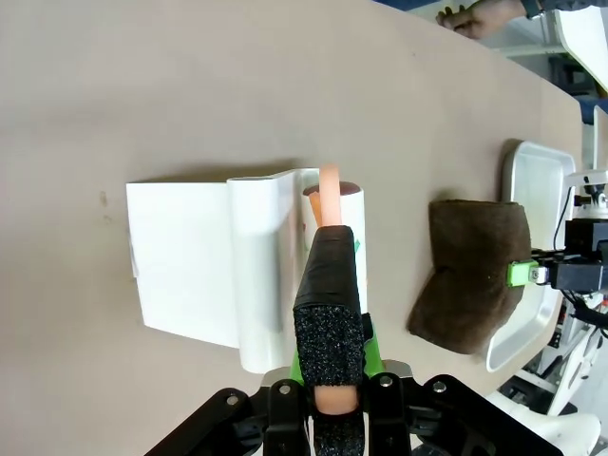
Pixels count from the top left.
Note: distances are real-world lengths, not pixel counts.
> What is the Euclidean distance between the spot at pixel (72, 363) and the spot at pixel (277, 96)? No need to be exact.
26 centimeters
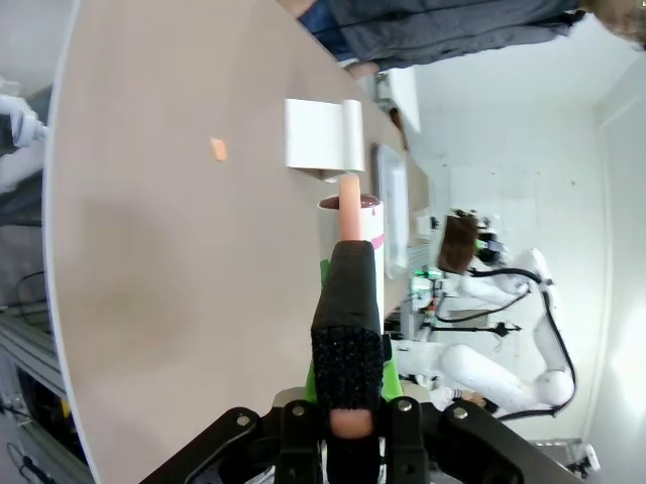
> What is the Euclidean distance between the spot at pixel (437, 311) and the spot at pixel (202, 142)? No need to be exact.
237 centimeters
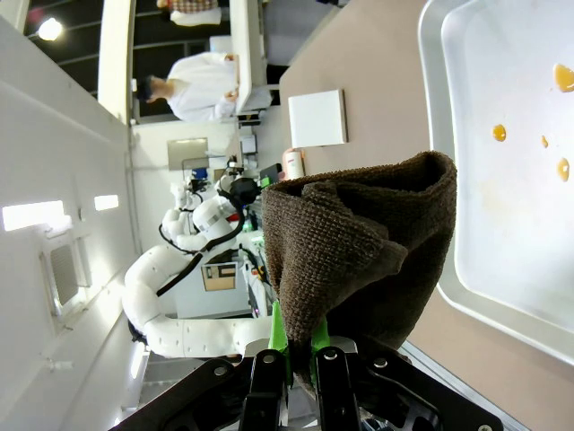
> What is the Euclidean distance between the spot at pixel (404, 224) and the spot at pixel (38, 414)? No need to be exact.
267 centimeters
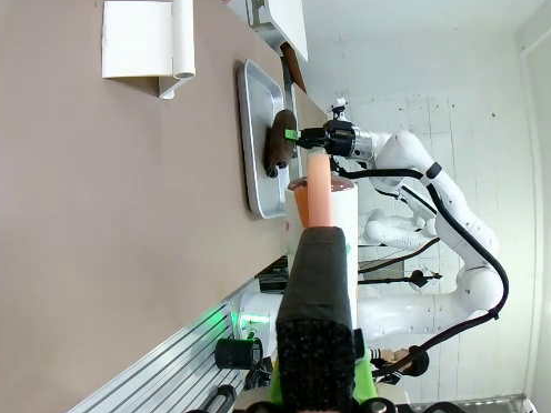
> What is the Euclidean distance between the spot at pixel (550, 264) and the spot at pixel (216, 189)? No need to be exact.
355 centimeters
